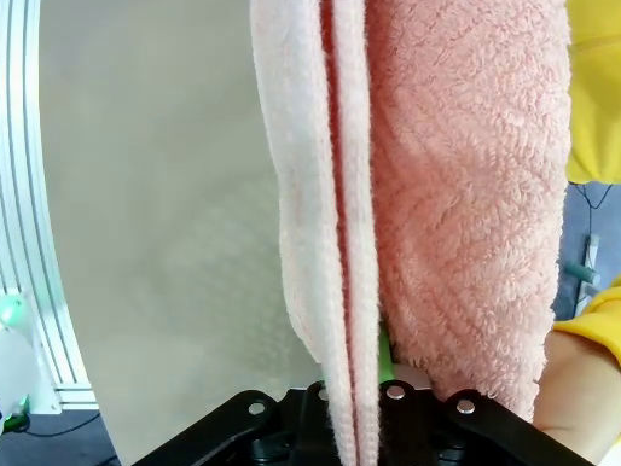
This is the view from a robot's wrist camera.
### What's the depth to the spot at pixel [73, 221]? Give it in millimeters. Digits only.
476

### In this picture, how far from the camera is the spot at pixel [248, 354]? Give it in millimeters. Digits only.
564

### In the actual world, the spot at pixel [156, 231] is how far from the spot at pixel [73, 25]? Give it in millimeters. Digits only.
268

